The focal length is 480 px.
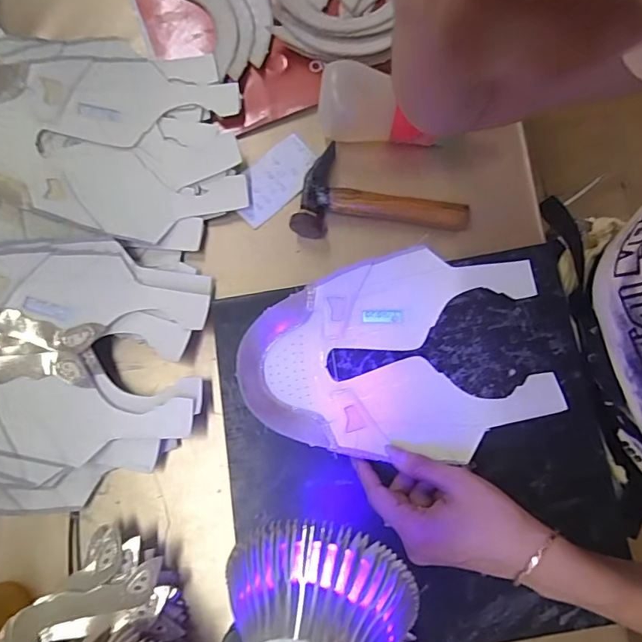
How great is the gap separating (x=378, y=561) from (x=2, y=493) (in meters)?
0.341

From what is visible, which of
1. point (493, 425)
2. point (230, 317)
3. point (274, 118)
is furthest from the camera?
point (274, 118)

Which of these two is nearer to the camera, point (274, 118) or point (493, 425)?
point (493, 425)

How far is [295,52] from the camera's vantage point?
19.12 inches

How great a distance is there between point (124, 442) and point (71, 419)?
46mm

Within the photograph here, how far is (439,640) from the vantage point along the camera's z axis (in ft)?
1.163

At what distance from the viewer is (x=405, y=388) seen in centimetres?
39.7

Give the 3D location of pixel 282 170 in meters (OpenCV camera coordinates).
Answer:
(-0.037, -0.146, 0.468)

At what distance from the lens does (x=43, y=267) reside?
40.8cm

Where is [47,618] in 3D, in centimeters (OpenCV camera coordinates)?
(-20.3, 22.1, 35.3)

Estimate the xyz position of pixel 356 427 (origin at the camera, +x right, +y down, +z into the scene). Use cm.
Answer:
(2.9, 8.6, 38.3)

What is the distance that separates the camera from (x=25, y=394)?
15.53 inches

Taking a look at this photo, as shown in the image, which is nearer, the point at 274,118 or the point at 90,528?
the point at 90,528

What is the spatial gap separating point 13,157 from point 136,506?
0.327 m

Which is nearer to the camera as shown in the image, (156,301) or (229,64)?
(156,301)

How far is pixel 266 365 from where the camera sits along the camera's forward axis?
1.335ft

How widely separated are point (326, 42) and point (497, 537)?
0.461 m

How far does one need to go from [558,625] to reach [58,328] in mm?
468

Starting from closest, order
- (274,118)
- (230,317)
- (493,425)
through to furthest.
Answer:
(493,425) → (230,317) → (274,118)

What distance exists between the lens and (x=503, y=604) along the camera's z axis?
1.184 ft

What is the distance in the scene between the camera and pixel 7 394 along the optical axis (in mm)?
391

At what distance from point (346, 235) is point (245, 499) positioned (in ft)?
0.821

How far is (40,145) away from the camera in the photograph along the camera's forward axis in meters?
0.443
